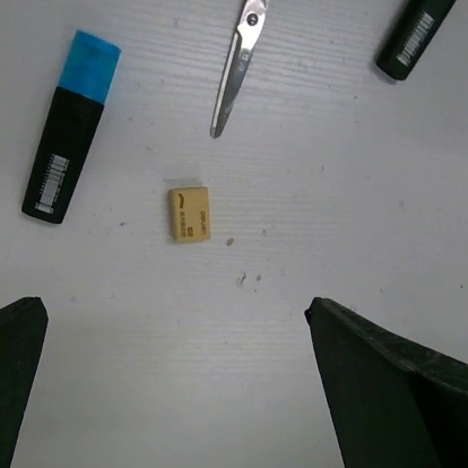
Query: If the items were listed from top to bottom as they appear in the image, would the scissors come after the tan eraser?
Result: no
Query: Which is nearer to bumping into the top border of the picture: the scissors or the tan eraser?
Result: the scissors
